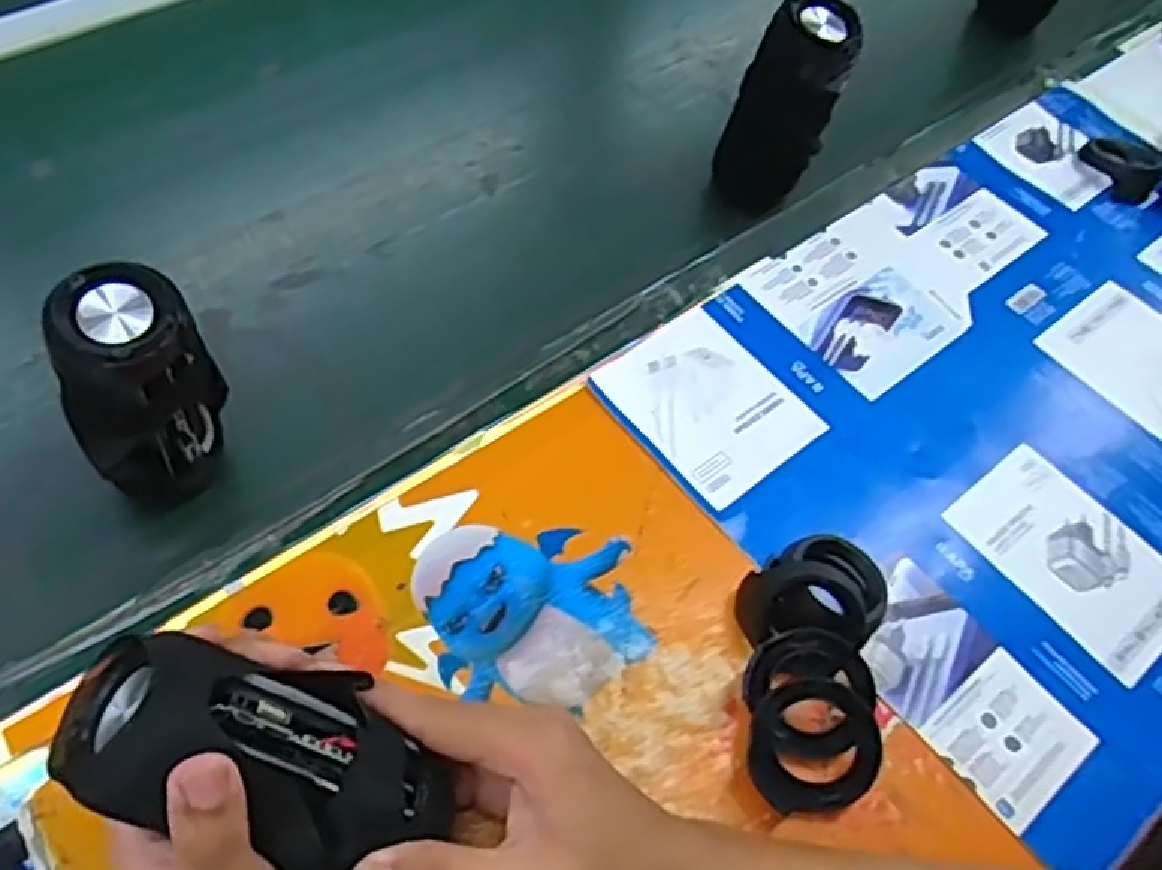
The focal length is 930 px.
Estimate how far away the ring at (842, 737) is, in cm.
45.8
